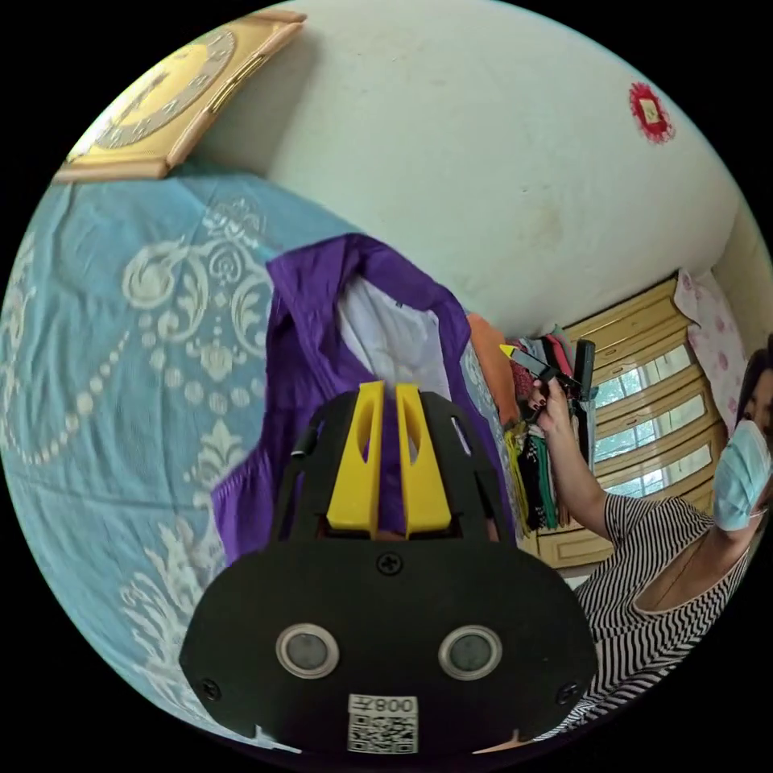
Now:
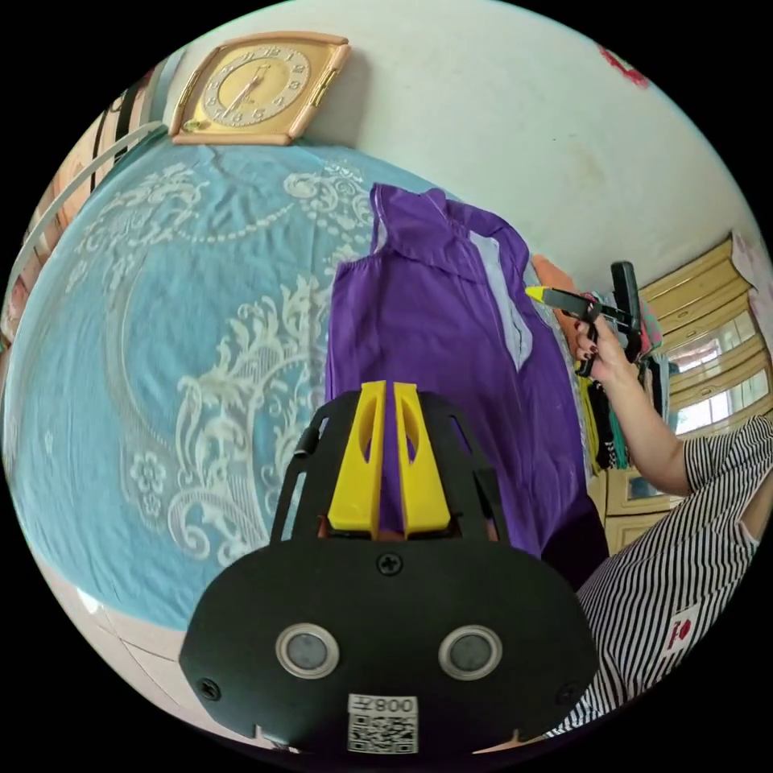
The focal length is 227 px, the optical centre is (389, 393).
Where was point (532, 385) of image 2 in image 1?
hidden
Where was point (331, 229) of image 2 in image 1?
[190, 390]
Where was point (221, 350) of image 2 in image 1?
out of view
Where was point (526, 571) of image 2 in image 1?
on the gripper
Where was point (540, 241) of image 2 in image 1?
[473, 295]
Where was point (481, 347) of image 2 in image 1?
hidden
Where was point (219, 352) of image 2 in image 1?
out of view
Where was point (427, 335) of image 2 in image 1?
hidden
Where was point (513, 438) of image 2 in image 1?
hidden
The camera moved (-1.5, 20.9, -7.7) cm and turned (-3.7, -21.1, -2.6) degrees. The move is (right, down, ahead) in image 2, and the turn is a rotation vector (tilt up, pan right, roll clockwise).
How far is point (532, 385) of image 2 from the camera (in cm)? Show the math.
In image 1: hidden, so can't triangulate
Estimated depth ~ 37.1 cm
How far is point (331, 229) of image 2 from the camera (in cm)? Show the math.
In image 1: (190, 390)
Lens distortion: too large to triangulate
Estimated depth ~ 26.1 cm
